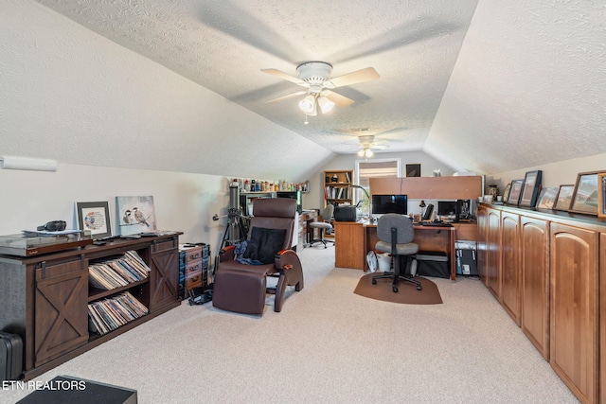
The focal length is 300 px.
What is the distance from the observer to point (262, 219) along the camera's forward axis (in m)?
3.96

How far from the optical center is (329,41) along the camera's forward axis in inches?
86.5

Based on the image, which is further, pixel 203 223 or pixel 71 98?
pixel 203 223

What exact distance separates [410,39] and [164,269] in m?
3.11

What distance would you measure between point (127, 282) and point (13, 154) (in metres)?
1.38

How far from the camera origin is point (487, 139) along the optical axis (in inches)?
135

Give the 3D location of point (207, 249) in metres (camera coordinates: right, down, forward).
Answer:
(-1.25, 0.62, 3.97)

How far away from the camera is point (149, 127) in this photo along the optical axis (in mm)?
3049

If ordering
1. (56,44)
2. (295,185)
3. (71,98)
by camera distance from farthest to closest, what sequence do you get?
(295,185) → (71,98) → (56,44)

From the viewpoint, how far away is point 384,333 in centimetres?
271

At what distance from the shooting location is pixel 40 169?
2.59 m

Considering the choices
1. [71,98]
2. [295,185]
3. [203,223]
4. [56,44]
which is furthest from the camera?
[295,185]

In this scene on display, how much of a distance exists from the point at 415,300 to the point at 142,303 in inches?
117

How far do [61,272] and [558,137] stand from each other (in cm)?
391

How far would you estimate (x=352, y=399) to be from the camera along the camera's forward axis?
186 centimetres

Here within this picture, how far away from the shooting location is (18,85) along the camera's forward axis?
2.02 metres

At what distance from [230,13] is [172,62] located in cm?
91

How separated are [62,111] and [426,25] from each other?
2748 millimetres

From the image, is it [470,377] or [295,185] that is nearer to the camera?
[470,377]

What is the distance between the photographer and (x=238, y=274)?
3158mm

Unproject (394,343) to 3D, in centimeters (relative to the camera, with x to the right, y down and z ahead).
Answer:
(76, 119, 253)

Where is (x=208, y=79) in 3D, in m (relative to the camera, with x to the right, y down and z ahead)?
(-0.90, -1.17, 2.89)

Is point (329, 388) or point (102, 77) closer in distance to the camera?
point (329, 388)
